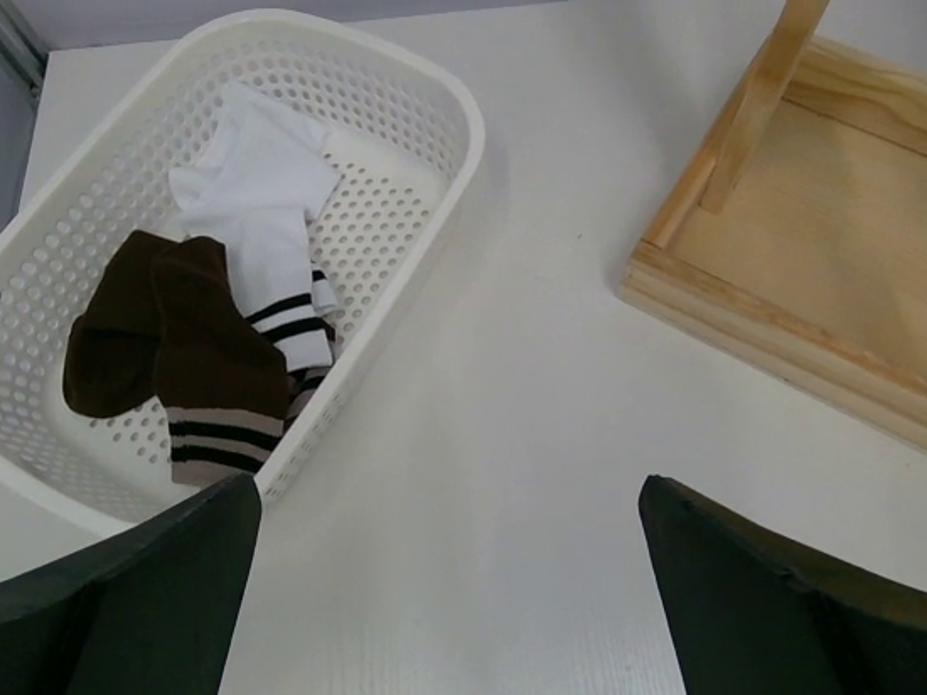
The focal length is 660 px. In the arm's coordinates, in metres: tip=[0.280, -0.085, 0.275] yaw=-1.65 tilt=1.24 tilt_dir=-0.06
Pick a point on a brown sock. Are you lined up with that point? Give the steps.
Brown sock: at (221, 383)
Going straight down, the gripper lands at: (477, 605)
Offset right in the picture ~ -0.152 m
Offset up in the picture ~ 0.122 m
Picture right, in the arm's axes = (cos(yaw), sin(yaw)) = (cos(-1.65), sin(-1.65)) = (-0.079, -0.997)
Picture up, in the arm's axes = (-sin(yaw), cos(yaw)) = (0.997, -0.079)
Move = offset right * picture right + offset up * picture up = -0.152 * (-0.079, -0.997) + 0.122 * (0.997, -0.079) = (0.134, 0.142) m
Goal = tip + move = (0.280, -0.085) + (0.134, 0.142) = (0.414, 0.057) m
Length of the move = sqrt(0.134**2 + 0.142**2) = 0.195 m
Lined up (within 0.02 m)? 0.195 >= 0.02, so no
